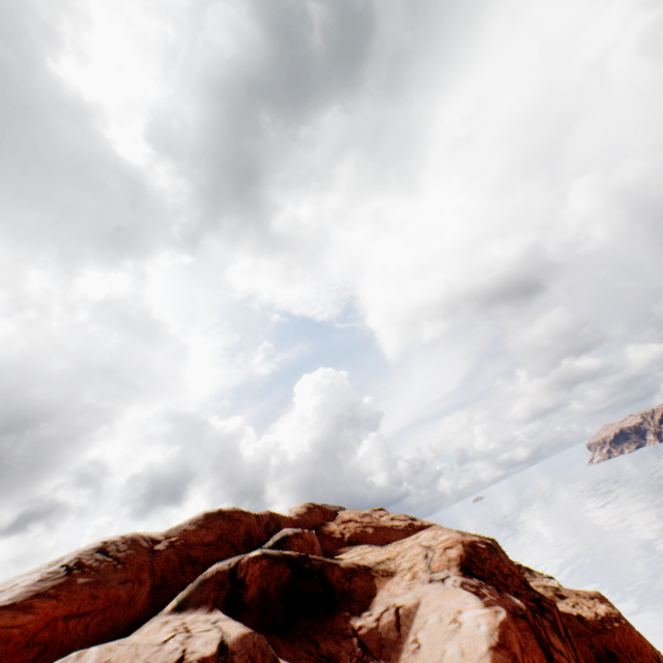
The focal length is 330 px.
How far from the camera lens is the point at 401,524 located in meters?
35.4

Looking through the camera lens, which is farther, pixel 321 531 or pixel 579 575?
pixel 579 575

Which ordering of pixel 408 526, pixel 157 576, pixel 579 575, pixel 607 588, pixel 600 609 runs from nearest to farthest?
pixel 157 576, pixel 600 609, pixel 408 526, pixel 607 588, pixel 579 575

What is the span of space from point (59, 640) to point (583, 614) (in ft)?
102

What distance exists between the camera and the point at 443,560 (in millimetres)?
20219

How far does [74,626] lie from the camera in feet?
54.2

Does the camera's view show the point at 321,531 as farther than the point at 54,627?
Yes

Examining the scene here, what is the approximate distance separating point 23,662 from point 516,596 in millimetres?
24320

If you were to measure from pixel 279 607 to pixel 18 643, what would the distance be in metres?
11.8

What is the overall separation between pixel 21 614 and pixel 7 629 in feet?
1.85

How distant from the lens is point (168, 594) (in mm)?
20031

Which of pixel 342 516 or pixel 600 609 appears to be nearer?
pixel 600 609

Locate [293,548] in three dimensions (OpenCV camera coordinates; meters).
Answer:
(-2.59, 14.84, 22.67)

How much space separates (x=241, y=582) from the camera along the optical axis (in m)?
17.7

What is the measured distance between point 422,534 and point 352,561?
7430 mm

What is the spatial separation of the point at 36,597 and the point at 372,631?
1649 cm

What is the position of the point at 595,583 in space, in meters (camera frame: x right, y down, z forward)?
(52.24, 49.98, 65.69)

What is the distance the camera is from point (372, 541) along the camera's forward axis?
3144 cm

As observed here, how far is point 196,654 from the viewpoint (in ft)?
41.5

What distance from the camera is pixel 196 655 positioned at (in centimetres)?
1261

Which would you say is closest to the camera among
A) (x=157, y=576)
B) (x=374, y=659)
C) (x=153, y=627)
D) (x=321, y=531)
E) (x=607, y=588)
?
(x=374, y=659)

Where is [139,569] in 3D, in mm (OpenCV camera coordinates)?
(-11485, 14209, 19812)

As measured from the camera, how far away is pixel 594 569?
71938 millimetres
